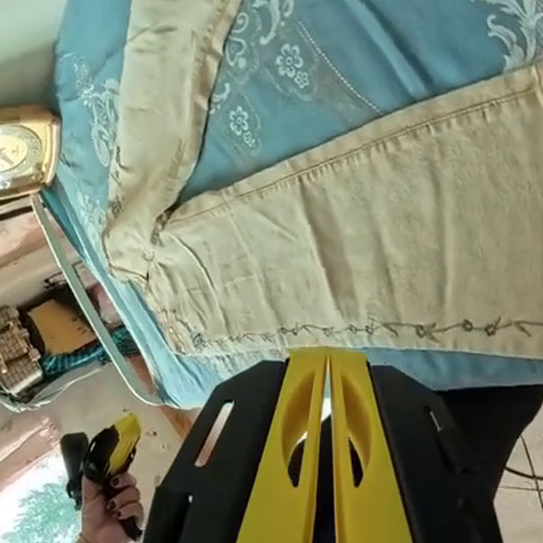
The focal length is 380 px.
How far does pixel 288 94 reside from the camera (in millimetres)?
389

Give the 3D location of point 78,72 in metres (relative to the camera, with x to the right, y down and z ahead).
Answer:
(-0.421, -0.449, 0.735)

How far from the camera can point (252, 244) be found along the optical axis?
51.9cm

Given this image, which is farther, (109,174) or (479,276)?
(109,174)

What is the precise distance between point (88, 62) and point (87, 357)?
2.187 meters

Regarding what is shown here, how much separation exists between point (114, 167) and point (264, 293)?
441 mm

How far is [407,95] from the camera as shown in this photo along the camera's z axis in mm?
294

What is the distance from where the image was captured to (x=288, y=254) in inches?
18.63

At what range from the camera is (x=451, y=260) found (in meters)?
0.308

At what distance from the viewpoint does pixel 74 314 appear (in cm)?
246.0

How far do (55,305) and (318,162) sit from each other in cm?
251.2

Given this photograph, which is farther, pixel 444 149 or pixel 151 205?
pixel 151 205

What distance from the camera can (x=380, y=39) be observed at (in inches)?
11.48

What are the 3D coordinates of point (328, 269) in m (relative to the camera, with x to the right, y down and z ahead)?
(0.064, -0.003, 0.428)

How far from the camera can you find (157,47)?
480 millimetres

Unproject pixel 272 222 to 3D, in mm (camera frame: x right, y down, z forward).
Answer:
(0, -61, 473)

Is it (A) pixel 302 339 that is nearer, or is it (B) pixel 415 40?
(B) pixel 415 40

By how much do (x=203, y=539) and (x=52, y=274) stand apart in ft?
8.413

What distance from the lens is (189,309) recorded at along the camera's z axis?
29.07 inches

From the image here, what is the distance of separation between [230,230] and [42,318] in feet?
7.505

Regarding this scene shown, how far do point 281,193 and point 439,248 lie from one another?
199 millimetres

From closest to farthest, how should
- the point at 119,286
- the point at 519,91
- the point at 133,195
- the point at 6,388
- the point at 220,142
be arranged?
the point at 519,91 → the point at 220,142 → the point at 133,195 → the point at 119,286 → the point at 6,388

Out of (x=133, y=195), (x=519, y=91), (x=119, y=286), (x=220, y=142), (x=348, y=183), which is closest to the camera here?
(x=519, y=91)
